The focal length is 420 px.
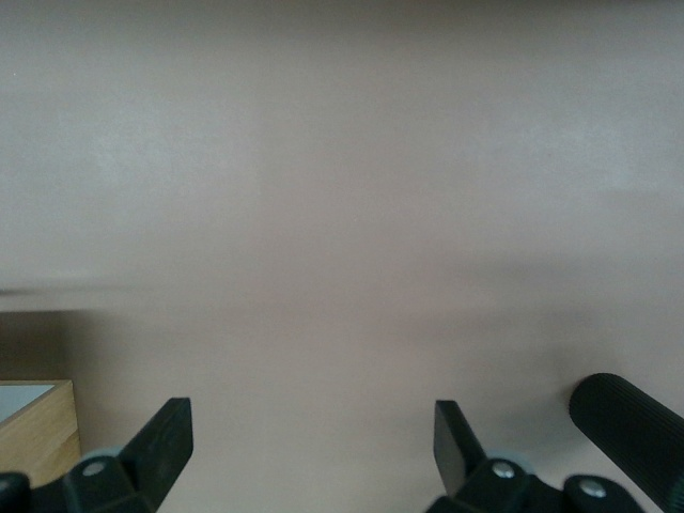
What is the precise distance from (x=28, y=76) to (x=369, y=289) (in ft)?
1.650

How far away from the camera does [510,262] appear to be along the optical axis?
1.811 ft

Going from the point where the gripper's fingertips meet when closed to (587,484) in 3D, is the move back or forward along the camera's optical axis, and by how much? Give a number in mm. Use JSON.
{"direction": "back", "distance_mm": 68}

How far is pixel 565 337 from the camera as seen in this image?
570mm

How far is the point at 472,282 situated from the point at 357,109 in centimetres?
27.2

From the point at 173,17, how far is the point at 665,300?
2.432ft

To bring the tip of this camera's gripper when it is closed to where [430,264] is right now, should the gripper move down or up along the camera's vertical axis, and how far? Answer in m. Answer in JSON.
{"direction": "up", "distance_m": 0.051}

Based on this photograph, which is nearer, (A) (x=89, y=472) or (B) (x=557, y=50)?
(A) (x=89, y=472)

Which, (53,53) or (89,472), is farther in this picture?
(53,53)

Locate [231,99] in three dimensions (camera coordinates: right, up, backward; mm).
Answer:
(-141, 198, -514)

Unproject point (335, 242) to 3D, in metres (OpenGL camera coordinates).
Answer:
(-0.013, 0.021, -0.545)

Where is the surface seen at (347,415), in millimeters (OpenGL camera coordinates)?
(4, -223, -585)

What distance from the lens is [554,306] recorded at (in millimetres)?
563

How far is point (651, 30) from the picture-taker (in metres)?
0.507

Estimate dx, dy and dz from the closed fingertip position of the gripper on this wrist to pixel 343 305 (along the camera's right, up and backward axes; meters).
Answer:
(0.009, -0.004, -0.395)

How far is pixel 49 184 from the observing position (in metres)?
0.528

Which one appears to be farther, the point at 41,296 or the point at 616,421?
the point at 41,296

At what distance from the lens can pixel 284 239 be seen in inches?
21.40

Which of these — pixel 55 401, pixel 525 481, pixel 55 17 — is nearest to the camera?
pixel 525 481

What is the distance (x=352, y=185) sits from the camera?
533 mm

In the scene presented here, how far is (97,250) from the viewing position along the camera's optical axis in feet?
1.781

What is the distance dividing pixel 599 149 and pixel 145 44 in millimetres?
586

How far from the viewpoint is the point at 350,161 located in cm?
52.8

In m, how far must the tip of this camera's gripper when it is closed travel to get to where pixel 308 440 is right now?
0.474

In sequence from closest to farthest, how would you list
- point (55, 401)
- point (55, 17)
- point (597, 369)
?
point (55, 17) → point (55, 401) → point (597, 369)

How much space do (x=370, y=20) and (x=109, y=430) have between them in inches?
25.76

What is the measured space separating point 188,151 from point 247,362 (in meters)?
0.292
